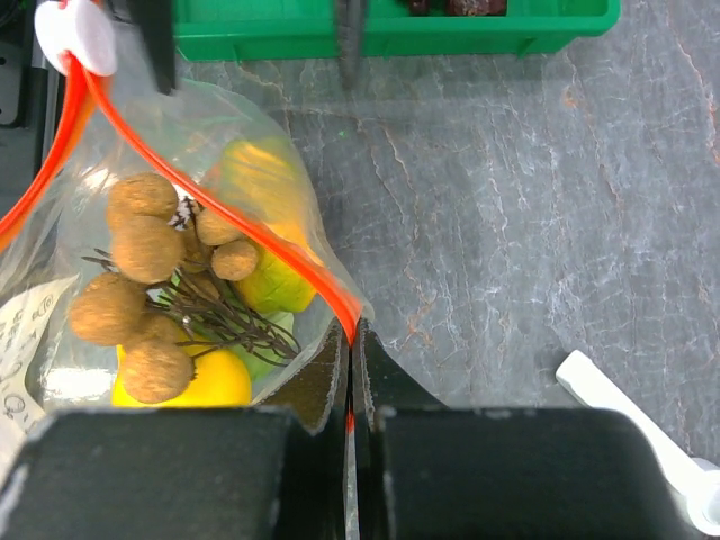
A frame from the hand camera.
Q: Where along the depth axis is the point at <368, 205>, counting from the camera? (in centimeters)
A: 38.3
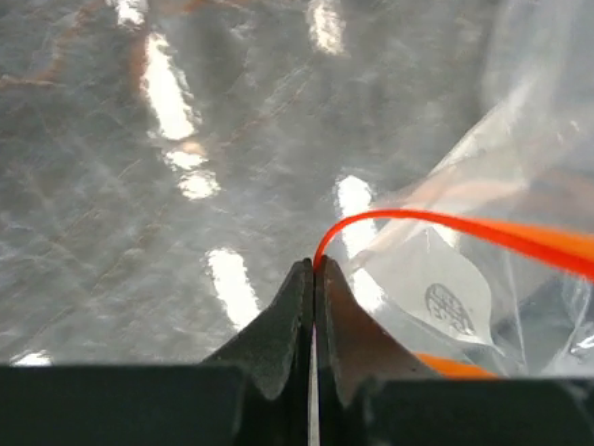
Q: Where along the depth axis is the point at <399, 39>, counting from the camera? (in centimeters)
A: 21.7
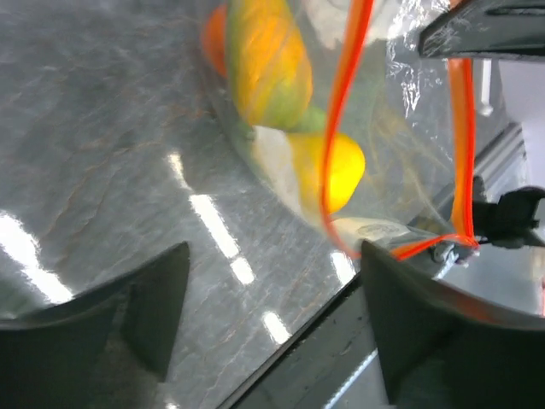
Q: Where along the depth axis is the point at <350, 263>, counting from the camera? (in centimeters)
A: 48.0
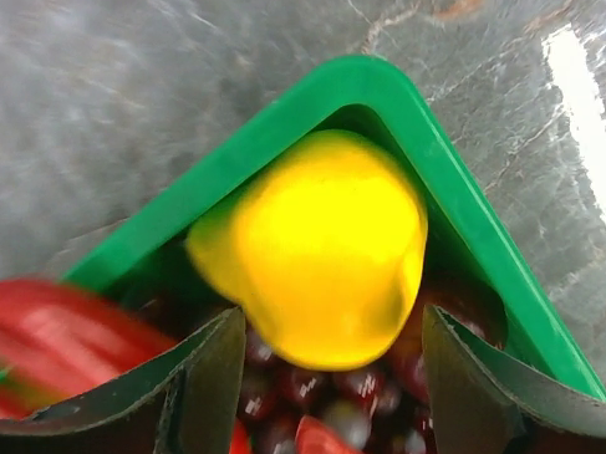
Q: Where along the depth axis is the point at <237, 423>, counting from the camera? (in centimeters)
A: 16.0
